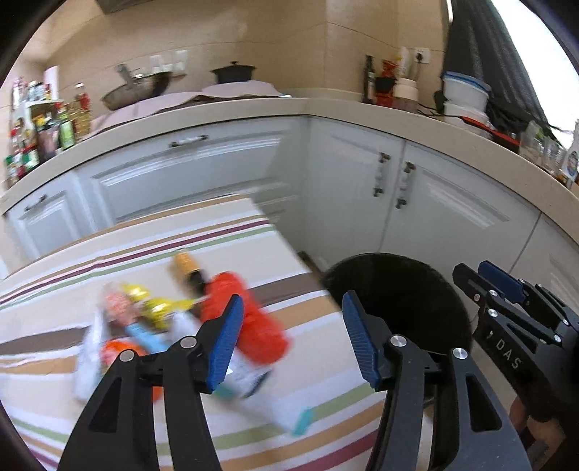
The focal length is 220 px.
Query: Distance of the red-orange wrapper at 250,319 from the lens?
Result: roughly 15.6 cm
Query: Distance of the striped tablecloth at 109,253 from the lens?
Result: roughly 26.8 cm
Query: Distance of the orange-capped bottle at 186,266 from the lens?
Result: roughly 22.8 cm
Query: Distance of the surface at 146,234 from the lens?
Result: roughly 31.0 cm
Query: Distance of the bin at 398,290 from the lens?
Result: roughly 39.4 cm
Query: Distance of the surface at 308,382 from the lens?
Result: roughly 15.2 cm
